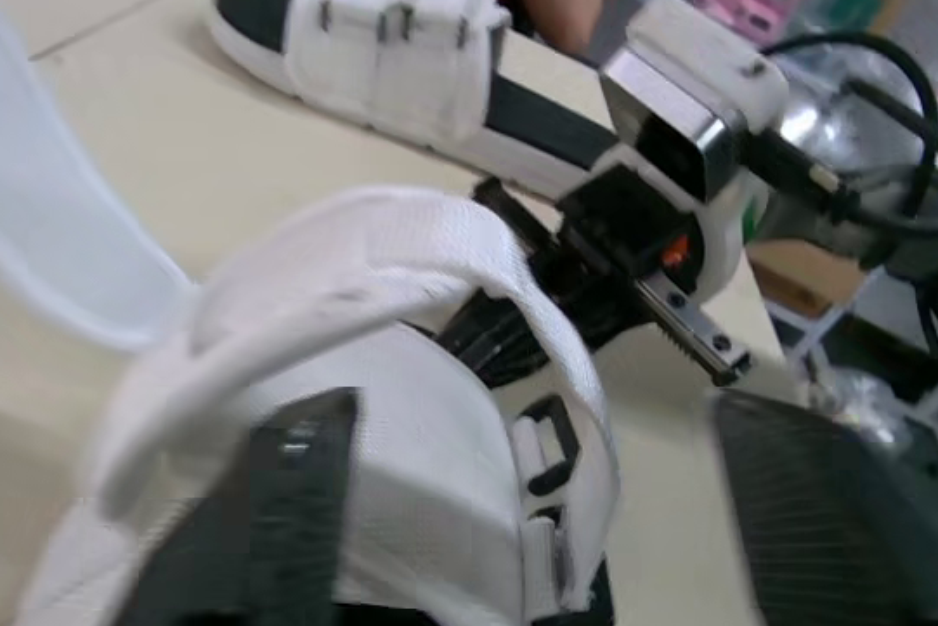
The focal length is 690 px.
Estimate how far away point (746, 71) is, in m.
0.18
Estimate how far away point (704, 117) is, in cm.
17.7
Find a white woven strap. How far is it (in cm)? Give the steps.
Position in the image: (389, 45)
Edges: (291, 14), (492, 67)
Size in the image = sqrt((492 - 291)**2 + (67 - 14)**2) = 208 px
True size ~ 10.3 cm
Distance = focal length * true size / size in the image = 690 * 10.3 / 208 = 34.2 cm
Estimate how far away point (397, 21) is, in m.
0.34
